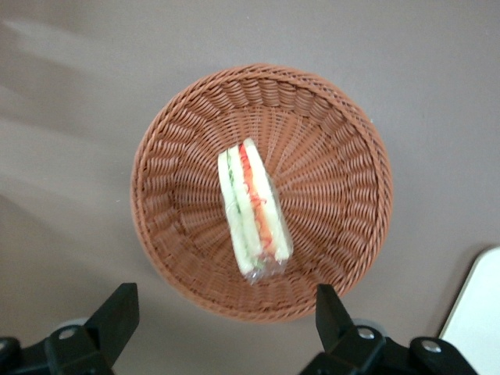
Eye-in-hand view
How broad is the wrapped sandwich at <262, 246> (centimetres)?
5.4

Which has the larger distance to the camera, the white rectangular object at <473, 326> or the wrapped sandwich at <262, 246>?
white rectangular object

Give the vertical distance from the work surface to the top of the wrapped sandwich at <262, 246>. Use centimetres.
13.2

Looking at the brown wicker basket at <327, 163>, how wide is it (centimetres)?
28.8

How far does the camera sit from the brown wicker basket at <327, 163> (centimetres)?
36.6

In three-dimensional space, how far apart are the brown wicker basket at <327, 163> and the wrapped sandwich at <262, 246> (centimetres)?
14.8

